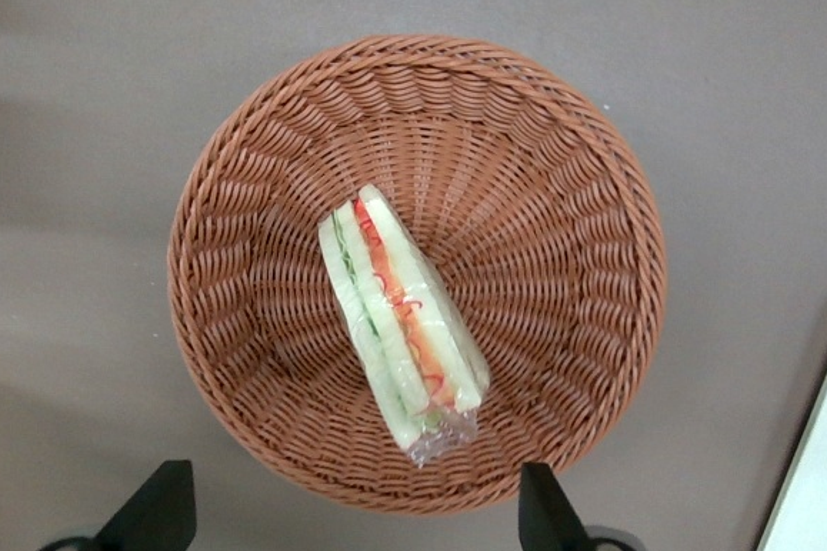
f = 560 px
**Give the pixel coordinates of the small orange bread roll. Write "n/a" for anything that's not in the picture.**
n/a

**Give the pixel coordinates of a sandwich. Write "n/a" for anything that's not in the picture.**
(x=399, y=319)

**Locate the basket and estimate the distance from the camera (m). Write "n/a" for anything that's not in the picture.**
(x=556, y=216), 0.35 meters

